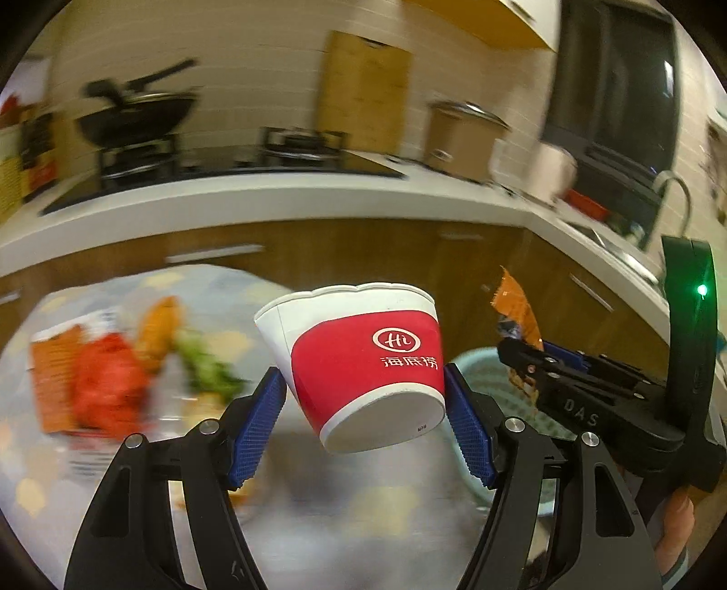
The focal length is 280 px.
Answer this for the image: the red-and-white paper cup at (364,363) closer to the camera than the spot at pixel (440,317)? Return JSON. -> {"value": true}
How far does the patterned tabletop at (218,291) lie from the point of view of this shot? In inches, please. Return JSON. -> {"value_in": 12.1}
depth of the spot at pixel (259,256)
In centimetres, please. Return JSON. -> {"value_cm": 40.7}
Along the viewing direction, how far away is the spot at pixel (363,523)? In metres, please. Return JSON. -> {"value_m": 0.152}
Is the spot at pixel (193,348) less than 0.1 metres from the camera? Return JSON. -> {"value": false}
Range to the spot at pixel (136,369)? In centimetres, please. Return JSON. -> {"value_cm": 15.8}
